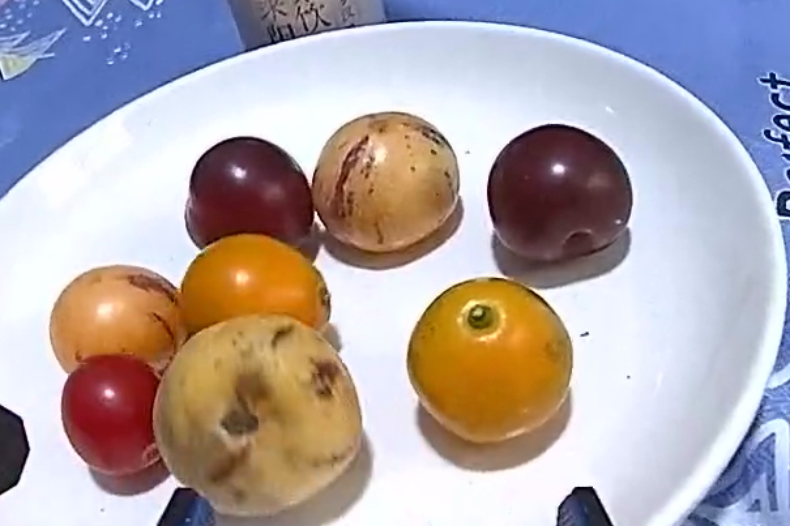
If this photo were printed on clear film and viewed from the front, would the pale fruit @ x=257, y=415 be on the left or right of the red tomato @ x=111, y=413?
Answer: Right.
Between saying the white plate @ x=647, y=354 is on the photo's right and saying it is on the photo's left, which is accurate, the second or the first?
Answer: The first.
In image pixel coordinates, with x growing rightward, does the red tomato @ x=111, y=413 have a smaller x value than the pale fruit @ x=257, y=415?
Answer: Yes.
